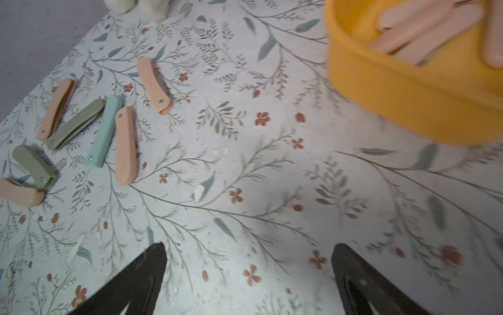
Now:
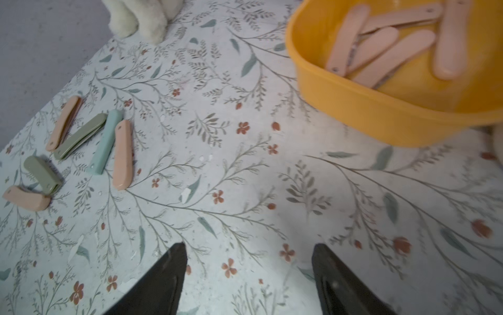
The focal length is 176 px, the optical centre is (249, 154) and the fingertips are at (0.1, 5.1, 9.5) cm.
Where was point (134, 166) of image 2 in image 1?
[138, 159]
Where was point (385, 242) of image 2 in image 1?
[432, 252]
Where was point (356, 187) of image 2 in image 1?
[396, 188]
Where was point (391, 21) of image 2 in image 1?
out of view
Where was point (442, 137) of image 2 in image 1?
[496, 133]
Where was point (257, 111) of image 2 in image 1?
[278, 101]
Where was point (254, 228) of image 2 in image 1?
[279, 232]
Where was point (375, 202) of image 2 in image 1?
[418, 206]
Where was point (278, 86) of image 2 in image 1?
[302, 72]
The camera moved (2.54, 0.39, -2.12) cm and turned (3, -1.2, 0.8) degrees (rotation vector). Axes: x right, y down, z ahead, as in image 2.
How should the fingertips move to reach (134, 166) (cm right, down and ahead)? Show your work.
Match in image 1: (138, 159)
Lens distortion: small
With the camera's turn undone = (138, 159) rotated by (-3, 1.2, -0.8) degrees = (143, 170)
Shift in x = 143 − 134 = 9 px, too small to triangulate
Estimated depth ≈ 24.0 cm
Right of the camera = (x − centre x) × depth / focal length = (134 − 249) × 24.0 / 176 = -15.7 cm
Down from the camera = (y − centre y) × depth / focal length = (166 − 154) × 24.0 / 176 = 1.6 cm
From the fingertips = (right, down, depth) − fingertips = (-15.7, 1.6, 24.0) − (0.1, 5.1, 9.5) = (-15.8, -3.5, 14.5) cm
Is that point where the fingertips would close? no
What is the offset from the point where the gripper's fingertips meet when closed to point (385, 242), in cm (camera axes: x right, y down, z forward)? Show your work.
Match in image 1: (432, 252)
Lens distortion: small
With the camera's turn undone = (432, 252) rotated by (-3, 1.2, -0.8) degrees = (447, 264)
Shift in x = 447 − 385 = 62 px
Pixels from centre = 447 − 249 = 198 px
Depth = (focal length × move right − pixels from centre × move ahead) / shift = (176 × 2.54 − 198 × (-2.12)) / 62 = (447.04 − (-419.76)) / 62 = 866.8 / 62 = 14.0 cm
Right of the camera ≈ 10.9 cm
Down from the camera ≈ 6.6 cm
From the fingertips = (right, down, depth) − fingertips = (10.9, 6.6, 14.0) − (0.1, 5.1, 9.5) = (10.8, 1.5, 4.5) cm
Is that point where the fingertips would close? no
